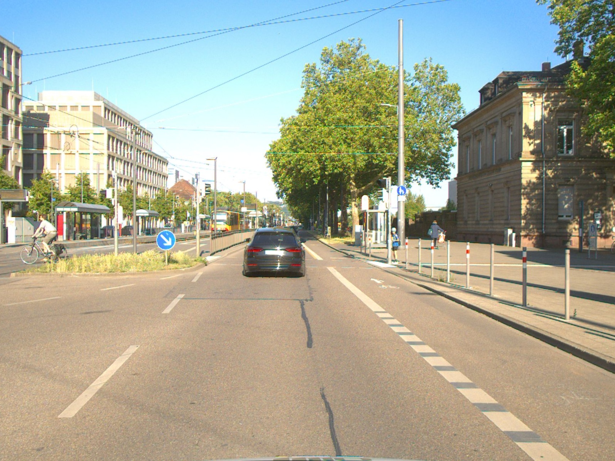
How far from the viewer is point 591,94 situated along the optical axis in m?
34.3

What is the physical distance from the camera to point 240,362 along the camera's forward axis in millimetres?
7118

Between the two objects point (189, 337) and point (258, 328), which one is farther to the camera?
point (258, 328)

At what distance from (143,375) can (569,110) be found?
3845 centimetres

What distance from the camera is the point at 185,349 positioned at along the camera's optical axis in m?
7.79

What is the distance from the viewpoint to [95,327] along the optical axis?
30.4 feet

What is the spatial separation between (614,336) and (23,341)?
7.97 metres

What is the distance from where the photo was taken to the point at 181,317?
34.6 ft

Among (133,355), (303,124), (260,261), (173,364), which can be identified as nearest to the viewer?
(173,364)

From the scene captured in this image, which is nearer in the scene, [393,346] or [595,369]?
[595,369]

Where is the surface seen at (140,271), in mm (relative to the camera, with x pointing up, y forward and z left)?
(-1136, 18150, 4910)

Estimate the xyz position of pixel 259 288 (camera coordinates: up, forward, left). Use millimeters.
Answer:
(-1373, 15322, 1197)

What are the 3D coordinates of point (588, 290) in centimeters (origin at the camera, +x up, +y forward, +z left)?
(-133, 1467, -654)

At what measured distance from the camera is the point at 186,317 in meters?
10.6

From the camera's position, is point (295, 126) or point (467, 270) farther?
point (295, 126)

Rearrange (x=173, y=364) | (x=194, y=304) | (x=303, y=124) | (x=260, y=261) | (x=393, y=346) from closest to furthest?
(x=173, y=364) → (x=393, y=346) → (x=194, y=304) → (x=260, y=261) → (x=303, y=124)

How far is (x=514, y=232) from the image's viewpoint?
133ft

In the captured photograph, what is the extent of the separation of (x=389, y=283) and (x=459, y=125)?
38799mm

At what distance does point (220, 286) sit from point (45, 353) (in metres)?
8.19

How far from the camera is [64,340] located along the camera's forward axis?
322 inches

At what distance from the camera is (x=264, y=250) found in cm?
1765

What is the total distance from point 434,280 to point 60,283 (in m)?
10.4

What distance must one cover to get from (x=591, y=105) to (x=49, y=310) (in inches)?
1252
